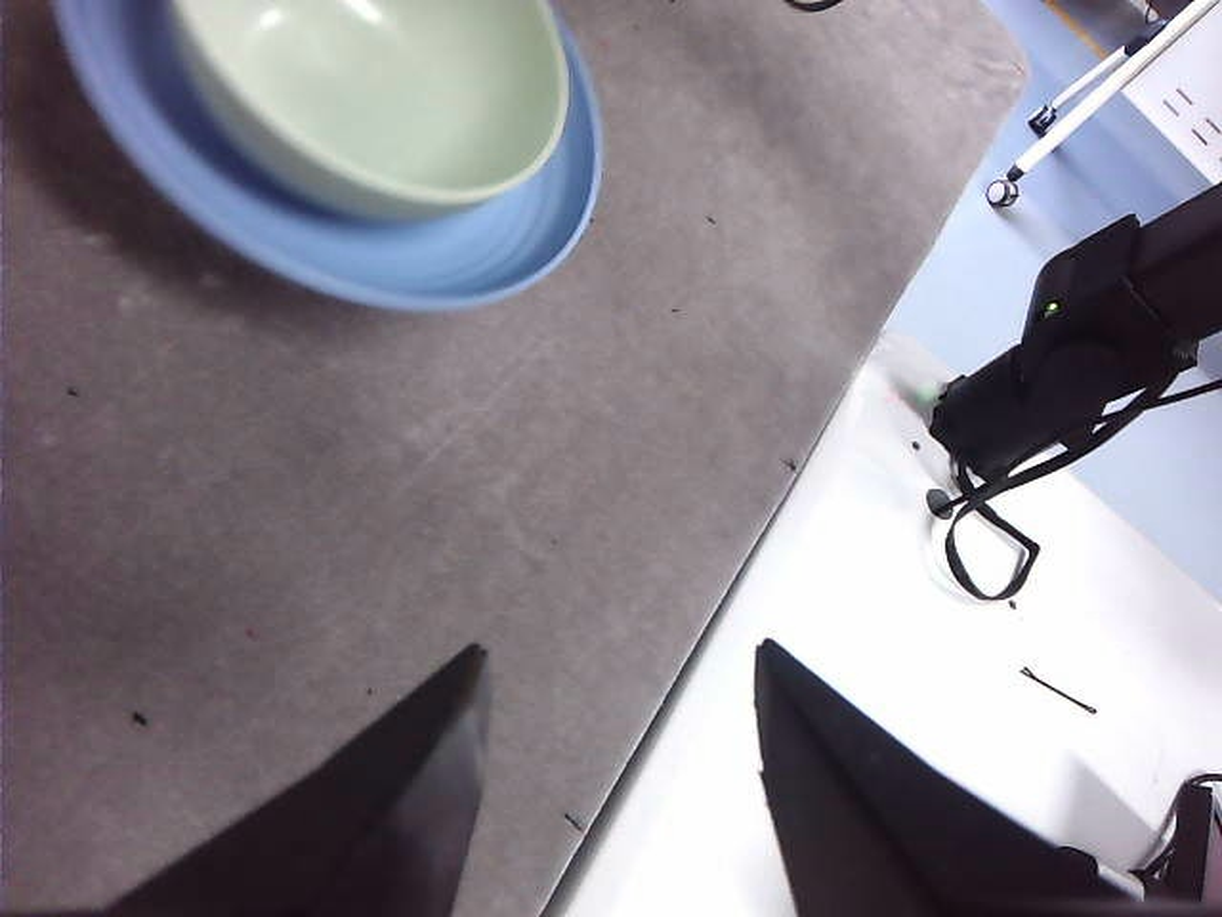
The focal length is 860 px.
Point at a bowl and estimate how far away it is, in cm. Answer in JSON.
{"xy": [392, 109], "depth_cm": 43.3}
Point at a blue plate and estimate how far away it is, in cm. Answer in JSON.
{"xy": [464, 258], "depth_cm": 42.1}
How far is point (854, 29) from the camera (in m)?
0.70
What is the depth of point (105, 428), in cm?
31.8
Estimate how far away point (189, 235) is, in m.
0.37
